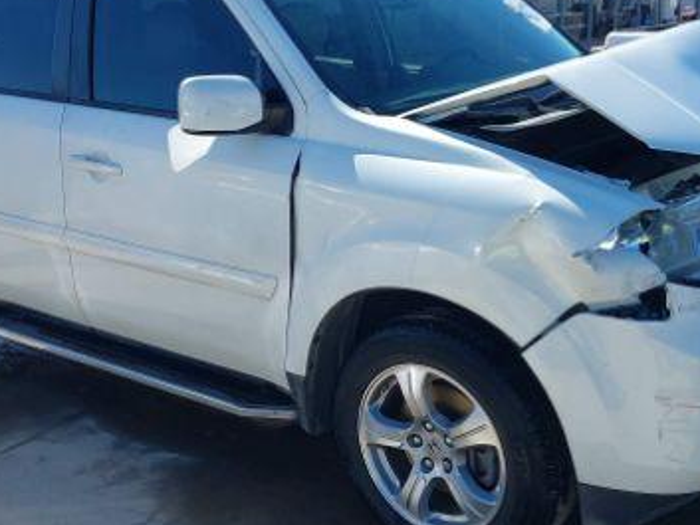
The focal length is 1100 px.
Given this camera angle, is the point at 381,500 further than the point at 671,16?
No

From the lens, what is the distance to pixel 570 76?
3.17m

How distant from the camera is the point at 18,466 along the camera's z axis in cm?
422

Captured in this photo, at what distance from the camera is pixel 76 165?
162 inches

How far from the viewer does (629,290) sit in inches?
111

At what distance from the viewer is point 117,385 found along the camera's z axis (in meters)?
5.00

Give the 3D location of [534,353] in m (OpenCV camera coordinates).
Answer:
(0.50, 0.25, 2.94)

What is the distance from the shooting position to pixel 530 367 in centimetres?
298

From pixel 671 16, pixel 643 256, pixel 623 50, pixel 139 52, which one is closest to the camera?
pixel 643 256

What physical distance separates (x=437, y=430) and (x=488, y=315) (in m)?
0.50

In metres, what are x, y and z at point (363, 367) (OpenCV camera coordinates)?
(0.04, 0.33, 3.39)

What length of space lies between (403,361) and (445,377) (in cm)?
15

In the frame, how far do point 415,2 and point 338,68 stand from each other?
0.72 meters

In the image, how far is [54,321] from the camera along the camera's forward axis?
15.1ft

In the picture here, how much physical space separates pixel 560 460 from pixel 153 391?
2340 mm

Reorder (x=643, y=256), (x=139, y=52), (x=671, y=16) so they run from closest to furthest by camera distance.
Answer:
1. (x=643, y=256)
2. (x=139, y=52)
3. (x=671, y=16)

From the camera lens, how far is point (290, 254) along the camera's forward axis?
350 cm

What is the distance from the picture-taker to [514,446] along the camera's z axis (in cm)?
307

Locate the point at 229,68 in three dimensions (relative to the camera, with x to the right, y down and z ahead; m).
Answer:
(-0.41, -0.66, 3.76)

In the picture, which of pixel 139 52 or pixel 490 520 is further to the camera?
pixel 139 52

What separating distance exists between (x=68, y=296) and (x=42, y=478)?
722 mm

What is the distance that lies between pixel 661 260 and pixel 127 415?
255 centimetres

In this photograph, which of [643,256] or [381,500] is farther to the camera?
[381,500]
